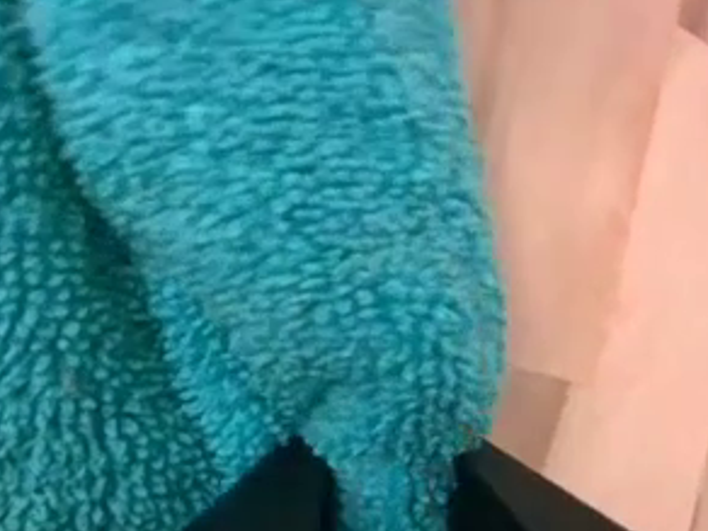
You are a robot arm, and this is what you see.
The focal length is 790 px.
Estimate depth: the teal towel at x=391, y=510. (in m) 0.092 meters
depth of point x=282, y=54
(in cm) 10.0 centimeters
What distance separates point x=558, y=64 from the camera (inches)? 4.9 inches
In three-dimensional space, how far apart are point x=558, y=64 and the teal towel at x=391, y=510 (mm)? 73 millimeters
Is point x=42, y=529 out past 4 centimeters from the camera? yes
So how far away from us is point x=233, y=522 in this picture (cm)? 7.3 centimeters
